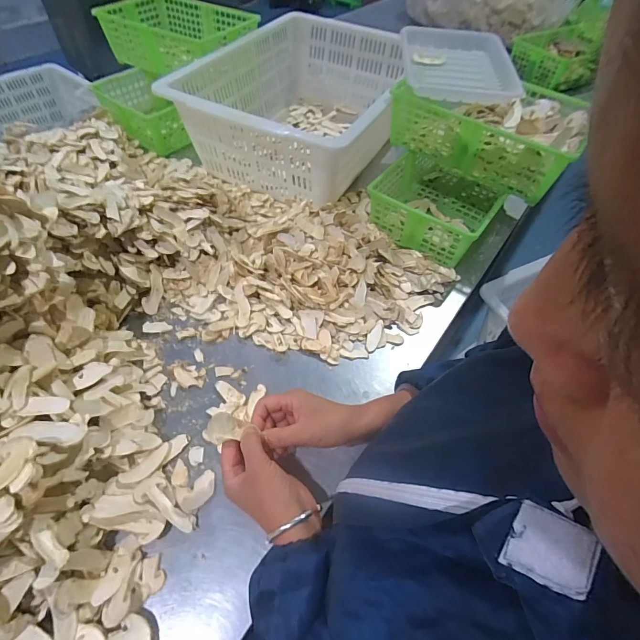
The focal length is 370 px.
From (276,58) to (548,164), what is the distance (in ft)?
2.611

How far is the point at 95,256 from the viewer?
1.813 ft

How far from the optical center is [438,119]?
732 millimetres

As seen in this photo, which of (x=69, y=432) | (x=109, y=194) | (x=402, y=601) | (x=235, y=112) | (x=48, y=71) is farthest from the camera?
(x=48, y=71)

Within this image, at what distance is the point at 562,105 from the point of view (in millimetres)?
727

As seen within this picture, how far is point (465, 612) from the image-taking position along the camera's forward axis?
191 millimetres

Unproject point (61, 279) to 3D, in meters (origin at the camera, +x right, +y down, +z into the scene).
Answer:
(-0.308, -0.049, 0.440)

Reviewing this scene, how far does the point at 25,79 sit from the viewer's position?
1.319 meters

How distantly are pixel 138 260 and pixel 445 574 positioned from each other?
589 millimetres

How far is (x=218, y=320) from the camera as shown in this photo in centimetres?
61.1

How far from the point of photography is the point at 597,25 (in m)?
1.979

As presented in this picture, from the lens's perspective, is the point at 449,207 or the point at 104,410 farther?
the point at 449,207

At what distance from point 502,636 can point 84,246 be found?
0.617 m

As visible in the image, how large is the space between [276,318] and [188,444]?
0.744 feet

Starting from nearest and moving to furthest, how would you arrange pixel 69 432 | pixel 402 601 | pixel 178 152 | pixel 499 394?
1. pixel 402 601
2. pixel 499 394
3. pixel 69 432
4. pixel 178 152

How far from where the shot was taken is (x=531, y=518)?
6.38 inches

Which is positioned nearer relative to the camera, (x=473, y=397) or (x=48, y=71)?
(x=473, y=397)

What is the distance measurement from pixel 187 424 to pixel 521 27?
2232mm

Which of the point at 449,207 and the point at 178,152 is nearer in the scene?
the point at 449,207

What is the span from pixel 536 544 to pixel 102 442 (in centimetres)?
42.5

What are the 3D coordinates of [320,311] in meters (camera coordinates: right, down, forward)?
(0.000, -0.015, 0.614)

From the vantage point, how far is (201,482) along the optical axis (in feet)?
1.490

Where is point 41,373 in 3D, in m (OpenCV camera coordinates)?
(-0.313, 0.060, 0.415)
